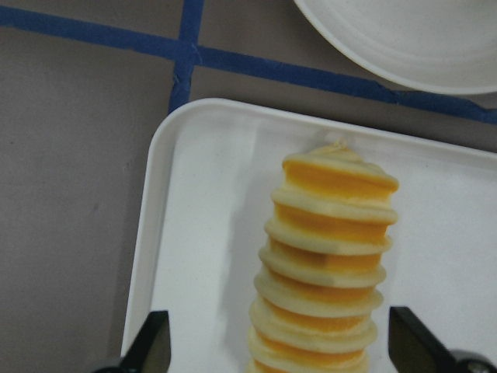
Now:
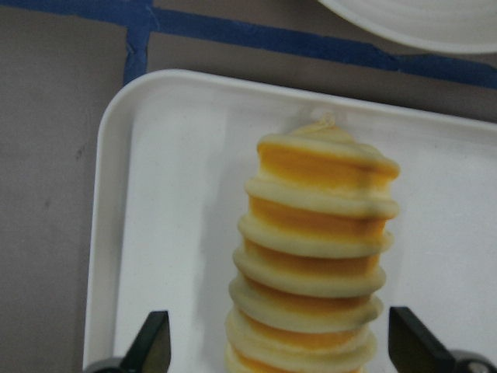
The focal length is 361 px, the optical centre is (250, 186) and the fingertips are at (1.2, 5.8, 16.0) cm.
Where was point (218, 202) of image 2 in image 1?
[244, 208]
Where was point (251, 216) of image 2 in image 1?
[276, 220]
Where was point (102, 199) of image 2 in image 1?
[148, 204]
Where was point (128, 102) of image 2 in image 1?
[175, 123]
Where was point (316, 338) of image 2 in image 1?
[329, 322]
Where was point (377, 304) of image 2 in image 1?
[379, 296]
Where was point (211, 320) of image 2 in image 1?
[233, 312]
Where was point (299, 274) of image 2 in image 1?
[317, 268]
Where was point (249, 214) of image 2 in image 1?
[275, 219]
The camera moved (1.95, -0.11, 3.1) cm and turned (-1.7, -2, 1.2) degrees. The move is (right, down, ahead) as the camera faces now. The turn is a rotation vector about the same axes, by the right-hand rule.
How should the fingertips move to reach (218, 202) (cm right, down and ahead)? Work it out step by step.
Same point in image 1: (244, 208)
Lens distortion: small
Corrected for the turn = (244, 208) rotated by (1.7, 2, -1.2) degrees = (257, 197)
Parallax in x = 257 - 218 = 39 px
Pixels from centre = 257 - 250 = 7 px
Depth = (focal length * move right - pixels from centre * move ahead) / parallax = (361 * 1.95 - 7 * 3.1) / 39 = (703.95 - 21.7) / 39 = 682.25 / 39 = 17.5 cm
Right of the camera = (x - centre x) * depth / focal length = (218 - 250) * 17.5 / 361 = -1.6 cm
Down from the camera = (y - centre y) * depth / focal length = (202 - 186) * 17.5 / 361 = 0.8 cm
From the fingertips = (right, down, depth) - fingertips = (-1.6, 0.8, 17.5) - (1.2, 5.8, 16.0) = (-2.8, -5.0, 1.5) cm
Between the fingers? no
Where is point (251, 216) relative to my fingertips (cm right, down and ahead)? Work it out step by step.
Same point in image 1: (276, 220)
Lens distortion: small
Corrected for the turn = (276, 220) rotated by (1.7, 2, -1.2) degrees = (289, 209)
Parallax in x = 289 - 251 = 38 px
Pixels from centre = 289 - 250 = 39 px
Depth = (focal length * move right - pixels from centre * move ahead) / parallax = (361 * 1.95 - 39 * 3.1) / 38 = (703.95 - 120.9) / 38 = 583.05 / 38 = 15.3 cm
Right of the camera = (x - centre x) * depth / focal length = (251 - 250) * 15.3 / 361 = 0.0 cm
Down from the camera = (y - centre y) * depth / focal length = (216 - 186) * 15.3 / 361 = 1.3 cm
From the fingertips = (right, down, depth) - fingertips = (0.0, 1.3, 15.3) - (1.2, 5.8, 16.0) = (-1.2, -4.5, -0.7) cm
Between the fingers? no
